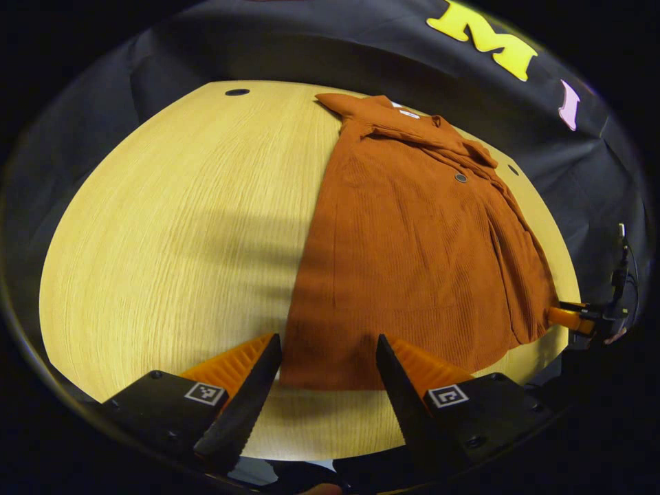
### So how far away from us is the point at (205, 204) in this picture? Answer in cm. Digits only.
17.3

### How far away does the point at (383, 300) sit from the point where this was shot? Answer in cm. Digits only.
15.9

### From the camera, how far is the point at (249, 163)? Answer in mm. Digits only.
210

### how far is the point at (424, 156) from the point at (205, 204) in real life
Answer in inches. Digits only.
11.8

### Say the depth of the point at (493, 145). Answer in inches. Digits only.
20.6

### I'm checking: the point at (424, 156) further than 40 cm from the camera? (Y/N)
N

